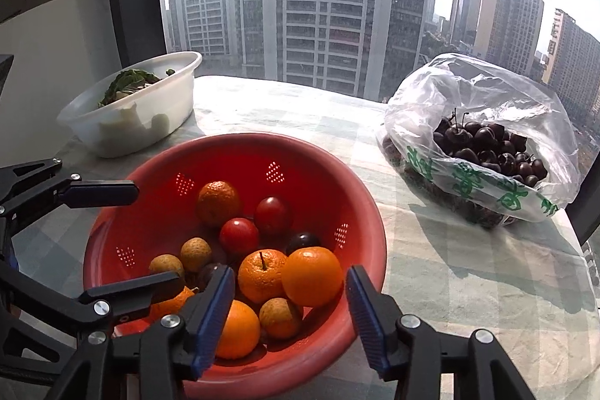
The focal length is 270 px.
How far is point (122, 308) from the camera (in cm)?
9.6
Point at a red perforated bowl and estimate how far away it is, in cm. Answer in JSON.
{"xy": [330, 202], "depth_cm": 19.0}
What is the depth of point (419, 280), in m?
0.186
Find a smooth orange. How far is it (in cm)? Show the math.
Location: (313, 274)
Edges: (284, 288), (340, 265)
Span in pixels = sqrt((340 - 284)**2 + (288 - 265)**2) = 61 px
Actual span ~ 3.6 cm
Distance from the camera = focal length * actual span / span in pixels = 270 * 3.6 / 61 = 15.9 cm
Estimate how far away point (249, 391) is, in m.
0.094
